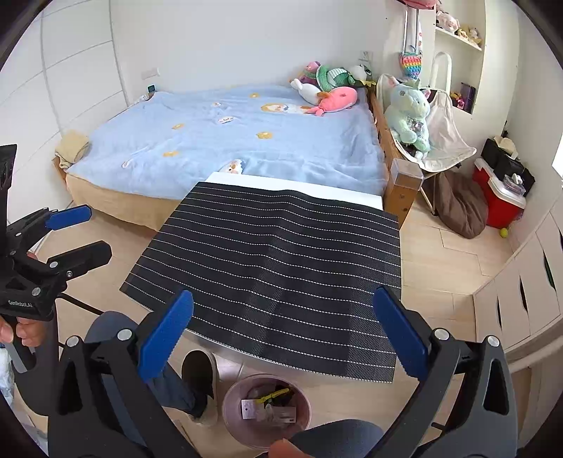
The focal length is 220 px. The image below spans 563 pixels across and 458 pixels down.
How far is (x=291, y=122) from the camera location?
0.898 m

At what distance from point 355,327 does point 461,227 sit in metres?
1.129

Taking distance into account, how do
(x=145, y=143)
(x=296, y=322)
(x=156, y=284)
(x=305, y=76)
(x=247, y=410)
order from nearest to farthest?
(x=296, y=322), (x=156, y=284), (x=247, y=410), (x=145, y=143), (x=305, y=76)

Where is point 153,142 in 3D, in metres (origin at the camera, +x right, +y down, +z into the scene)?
(-0.627, -0.421, 0.866)

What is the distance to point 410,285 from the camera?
0.775 metres

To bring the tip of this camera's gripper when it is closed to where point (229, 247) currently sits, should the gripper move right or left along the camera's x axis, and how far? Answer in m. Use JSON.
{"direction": "left", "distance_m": 0.084}

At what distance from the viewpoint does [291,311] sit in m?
0.269

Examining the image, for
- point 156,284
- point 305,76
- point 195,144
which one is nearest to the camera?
point 156,284

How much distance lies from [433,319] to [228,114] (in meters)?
1.369

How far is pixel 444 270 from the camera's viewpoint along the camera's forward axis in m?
0.802

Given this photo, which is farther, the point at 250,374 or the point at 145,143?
the point at 145,143

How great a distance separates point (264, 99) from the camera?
1.186m

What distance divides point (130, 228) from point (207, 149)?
76.3 cm

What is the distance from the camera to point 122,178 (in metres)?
0.690

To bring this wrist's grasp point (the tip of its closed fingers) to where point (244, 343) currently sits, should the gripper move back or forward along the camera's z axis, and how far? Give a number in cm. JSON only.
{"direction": "forward", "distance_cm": 11.0}

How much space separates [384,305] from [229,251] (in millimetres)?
282

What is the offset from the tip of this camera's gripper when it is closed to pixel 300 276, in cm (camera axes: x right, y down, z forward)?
(2.6, 3.2, 17.5)

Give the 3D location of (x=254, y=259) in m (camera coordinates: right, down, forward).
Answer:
(-0.040, 0.047, 0.323)

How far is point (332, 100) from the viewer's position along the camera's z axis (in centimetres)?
95.4

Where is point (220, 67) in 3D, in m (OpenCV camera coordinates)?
(-0.476, -1.246, 1.292)

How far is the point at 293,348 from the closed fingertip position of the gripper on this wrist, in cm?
15.3

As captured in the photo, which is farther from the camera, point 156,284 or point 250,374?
point 250,374

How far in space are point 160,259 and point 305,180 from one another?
14.55 inches

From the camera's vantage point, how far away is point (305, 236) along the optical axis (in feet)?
1.158

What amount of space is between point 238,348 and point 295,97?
1.353 metres

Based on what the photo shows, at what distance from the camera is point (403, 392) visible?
0.496m

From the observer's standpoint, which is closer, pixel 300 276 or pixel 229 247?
pixel 300 276
